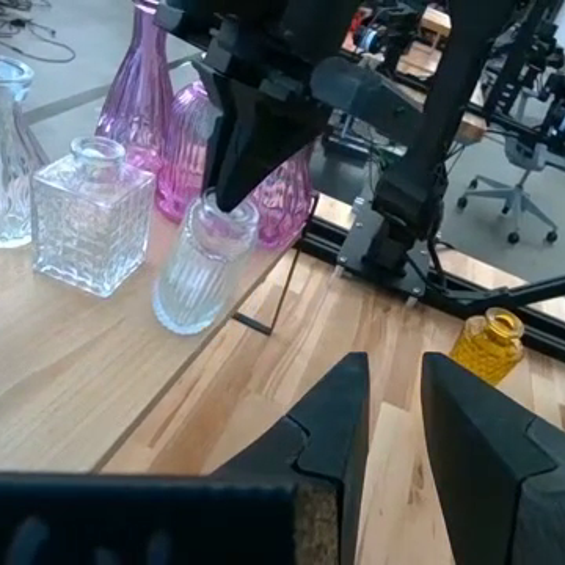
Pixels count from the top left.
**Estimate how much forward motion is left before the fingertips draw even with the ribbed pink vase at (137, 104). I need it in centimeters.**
Around 32.0 cm to go.

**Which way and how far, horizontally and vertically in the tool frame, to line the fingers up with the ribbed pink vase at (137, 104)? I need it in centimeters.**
Go 18.0 cm to the left and 5.5 cm up.

